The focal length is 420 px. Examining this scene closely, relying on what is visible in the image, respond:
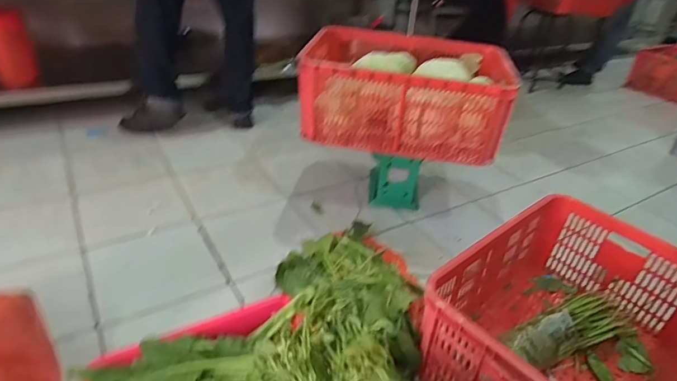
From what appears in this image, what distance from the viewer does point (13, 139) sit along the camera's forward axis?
5.524ft

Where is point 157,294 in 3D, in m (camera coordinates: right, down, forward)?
(-0.439, 0.253, 1.058)

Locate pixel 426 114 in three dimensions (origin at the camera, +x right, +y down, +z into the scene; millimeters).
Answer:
(252, -216, 1204)

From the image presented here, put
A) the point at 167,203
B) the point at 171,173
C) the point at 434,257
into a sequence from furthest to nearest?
the point at 171,173 → the point at 167,203 → the point at 434,257

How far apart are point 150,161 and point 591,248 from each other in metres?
1.523

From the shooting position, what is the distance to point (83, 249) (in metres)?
1.195

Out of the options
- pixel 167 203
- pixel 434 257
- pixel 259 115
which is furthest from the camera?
pixel 259 115

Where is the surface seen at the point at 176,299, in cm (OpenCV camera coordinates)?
(-38.7, 26.1, 103.6)

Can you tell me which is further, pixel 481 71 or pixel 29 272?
pixel 481 71

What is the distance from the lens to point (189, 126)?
188.3 centimetres

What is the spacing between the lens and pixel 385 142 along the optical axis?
1274mm

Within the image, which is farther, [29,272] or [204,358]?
[29,272]

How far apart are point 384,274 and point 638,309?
2.273ft

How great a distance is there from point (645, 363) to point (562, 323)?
22.9 cm

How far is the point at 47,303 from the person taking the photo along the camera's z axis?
105.1cm

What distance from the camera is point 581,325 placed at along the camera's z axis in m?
0.982

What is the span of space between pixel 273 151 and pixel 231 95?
403 mm

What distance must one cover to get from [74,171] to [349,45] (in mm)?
1106

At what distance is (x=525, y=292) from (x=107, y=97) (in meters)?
1.860

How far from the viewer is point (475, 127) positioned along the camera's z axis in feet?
3.894

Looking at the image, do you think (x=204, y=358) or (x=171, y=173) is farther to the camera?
(x=171, y=173)

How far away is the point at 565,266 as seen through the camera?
3.915 ft

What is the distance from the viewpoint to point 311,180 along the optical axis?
1.459 metres
